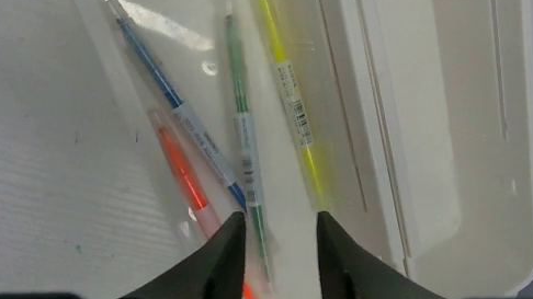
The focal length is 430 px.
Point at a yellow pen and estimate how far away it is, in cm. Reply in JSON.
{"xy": [284, 73], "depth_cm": 21.7}
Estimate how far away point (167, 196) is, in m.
0.219
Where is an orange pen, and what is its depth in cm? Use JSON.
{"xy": [206, 217], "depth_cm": 22.6}
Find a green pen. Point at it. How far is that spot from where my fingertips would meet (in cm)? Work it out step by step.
Where the fingertips would meet: at (281, 209), depth ≈ 14.9 cm
Green pen: at (244, 117), depth ≈ 22.1 cm
Forward = object depth − fingertip depth = 22.1 − 14.9 = 7.2 cm
Right of the fingertips ≈ -2.0 cm
Down from the fingertips ≈ -3.9 cm
Straight-line distance = √(forward² + right² + down²) = √(7.2² + (-2.0)² + (-3.9)²) = 8.4 cm
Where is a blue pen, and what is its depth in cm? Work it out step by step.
Position in the image: (182, 112)
Opposite edges: (107, 1), (246, 205)
Size in pixels = √((246 − 107)² + (205 − 1)²) = 247 px
Physical size ≈ 11.7 cm
Depth = focal length × physical size ÷ size in pixels = 430 × 11.7 ÷ 247 = 20.4 cm
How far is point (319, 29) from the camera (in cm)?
18.8
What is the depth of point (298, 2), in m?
0.194
